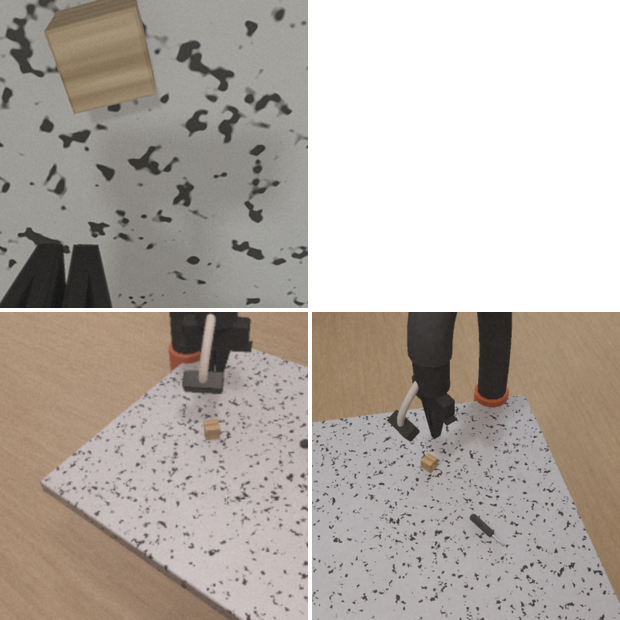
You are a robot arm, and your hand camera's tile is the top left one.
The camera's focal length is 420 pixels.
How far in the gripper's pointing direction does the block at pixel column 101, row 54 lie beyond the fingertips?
Still 6.7 cm.
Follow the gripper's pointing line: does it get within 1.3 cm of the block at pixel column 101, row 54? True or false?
False.
